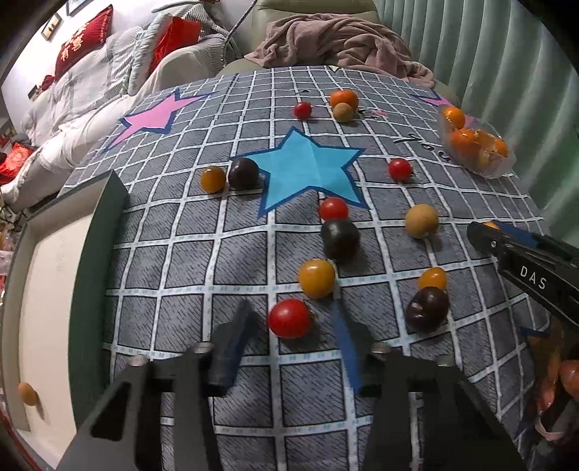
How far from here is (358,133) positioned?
8.96 inches

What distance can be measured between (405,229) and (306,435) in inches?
6.11

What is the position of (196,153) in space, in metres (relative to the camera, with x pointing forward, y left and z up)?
(0.212, 0.104, 0.102)

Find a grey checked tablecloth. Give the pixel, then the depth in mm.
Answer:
(235,261), 143 mm

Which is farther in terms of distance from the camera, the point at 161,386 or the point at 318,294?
the point at 318,294

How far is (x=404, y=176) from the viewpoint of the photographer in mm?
177

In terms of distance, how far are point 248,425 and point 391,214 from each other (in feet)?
0.58

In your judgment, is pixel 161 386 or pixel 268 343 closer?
pixel 161 386

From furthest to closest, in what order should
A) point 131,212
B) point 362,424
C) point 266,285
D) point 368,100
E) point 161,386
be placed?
point 368,100 > point 131,212 > point 266,285 > point 362,424 > point 161,386

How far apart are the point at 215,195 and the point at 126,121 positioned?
368 millimetres

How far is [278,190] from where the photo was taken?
177mm

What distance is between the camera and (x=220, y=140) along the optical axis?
0.22 metres

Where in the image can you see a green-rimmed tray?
[98, 261]

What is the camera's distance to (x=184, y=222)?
0.531ft

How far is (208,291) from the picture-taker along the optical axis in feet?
0.43

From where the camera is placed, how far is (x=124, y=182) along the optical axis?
0.20 m

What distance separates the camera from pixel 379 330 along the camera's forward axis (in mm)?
119

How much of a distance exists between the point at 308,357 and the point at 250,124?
25.4cm

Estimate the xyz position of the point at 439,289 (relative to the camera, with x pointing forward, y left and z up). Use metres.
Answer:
(0.106, -0.084, -0.024)

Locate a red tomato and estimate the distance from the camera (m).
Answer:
[290,318], 0.107 m
